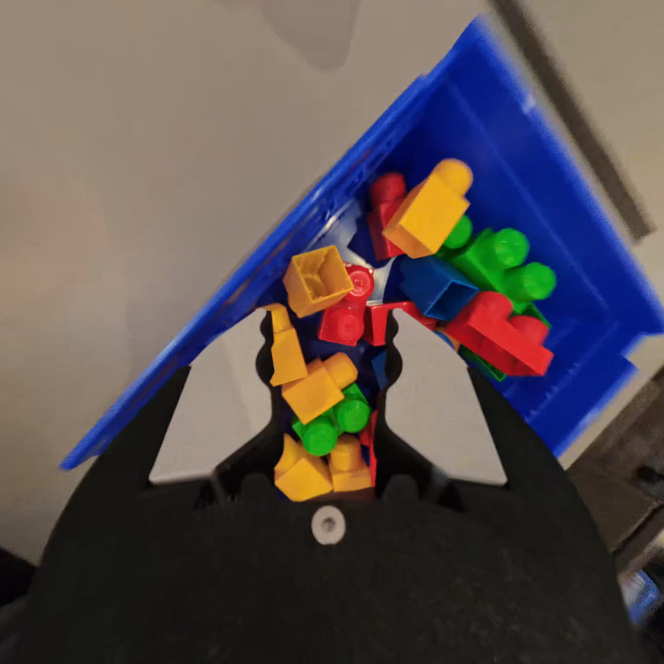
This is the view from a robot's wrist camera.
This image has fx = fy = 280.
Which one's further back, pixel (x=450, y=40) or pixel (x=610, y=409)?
pixel (x=610, y=409)

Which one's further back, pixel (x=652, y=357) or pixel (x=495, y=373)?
pixel (x=652, y=357)

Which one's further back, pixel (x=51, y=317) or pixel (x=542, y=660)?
pixel (x=51, y=317)

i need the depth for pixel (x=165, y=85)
194 millimetres

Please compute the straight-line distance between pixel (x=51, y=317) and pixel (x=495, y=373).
349 millimetres

